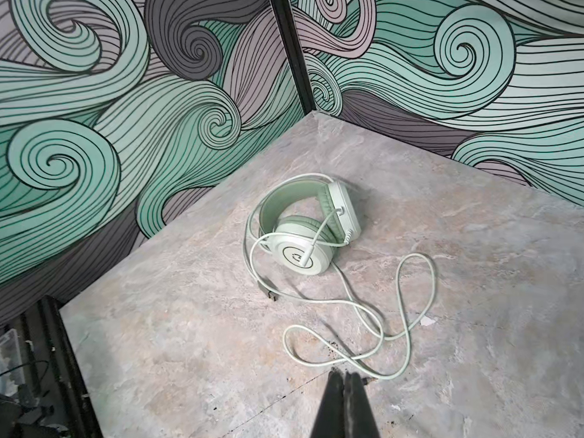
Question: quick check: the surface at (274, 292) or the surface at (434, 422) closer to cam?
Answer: the surface at (434, 422)

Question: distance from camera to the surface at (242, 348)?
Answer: about 17.8 inches

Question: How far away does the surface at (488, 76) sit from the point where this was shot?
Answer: about 16.9 inches

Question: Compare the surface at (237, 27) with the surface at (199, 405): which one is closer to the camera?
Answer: the surface at (199, 405)

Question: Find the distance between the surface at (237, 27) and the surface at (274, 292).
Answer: about 21.9 inches

